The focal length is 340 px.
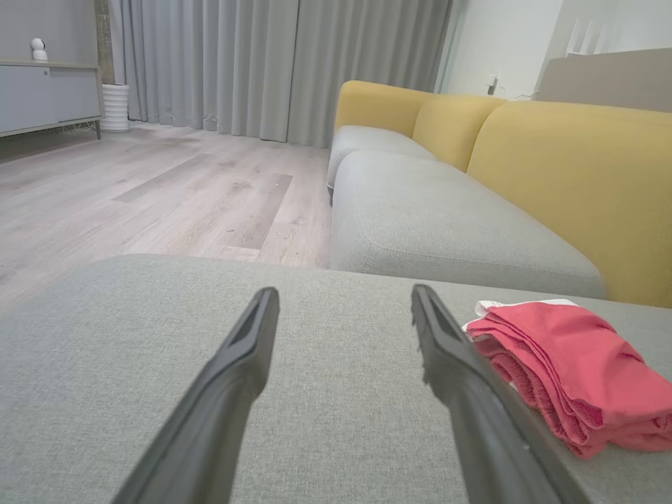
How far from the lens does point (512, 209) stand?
3.297ft

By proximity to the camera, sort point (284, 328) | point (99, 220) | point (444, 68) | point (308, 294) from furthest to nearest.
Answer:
point (444, 68)
point (99, 220)
point (308, 294)
point (284, 328)

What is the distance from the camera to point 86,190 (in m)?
1.592

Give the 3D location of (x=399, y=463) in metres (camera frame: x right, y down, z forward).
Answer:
(0.042, 0.139, 0.217)

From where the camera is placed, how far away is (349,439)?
228 millimetres

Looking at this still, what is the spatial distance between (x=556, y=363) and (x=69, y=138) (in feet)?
10.355

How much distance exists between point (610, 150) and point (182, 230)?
139.7cm

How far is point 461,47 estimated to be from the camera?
281.2cm

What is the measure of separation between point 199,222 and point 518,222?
1.203m

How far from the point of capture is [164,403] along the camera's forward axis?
0.782 feet

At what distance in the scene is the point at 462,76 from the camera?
8.905 ft

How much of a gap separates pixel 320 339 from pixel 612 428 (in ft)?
0.749

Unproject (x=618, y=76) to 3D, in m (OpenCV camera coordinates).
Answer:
(1.022, -0.638, 1.202)

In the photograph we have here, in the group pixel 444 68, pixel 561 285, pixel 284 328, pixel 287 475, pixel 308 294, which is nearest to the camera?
pixel 287 475

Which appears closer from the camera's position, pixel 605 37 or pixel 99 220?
pixel 99 220

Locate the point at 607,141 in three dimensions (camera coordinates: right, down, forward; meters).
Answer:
(0.675, -0.276, 0.831)

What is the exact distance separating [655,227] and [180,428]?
0.907 m

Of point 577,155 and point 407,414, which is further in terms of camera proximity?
point 577,155

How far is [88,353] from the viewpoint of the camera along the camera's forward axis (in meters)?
0.276

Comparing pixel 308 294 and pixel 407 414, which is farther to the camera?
pixel 308 294

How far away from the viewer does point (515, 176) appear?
3.958 feet

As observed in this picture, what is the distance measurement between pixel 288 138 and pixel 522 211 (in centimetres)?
303.0

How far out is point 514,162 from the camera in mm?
1236
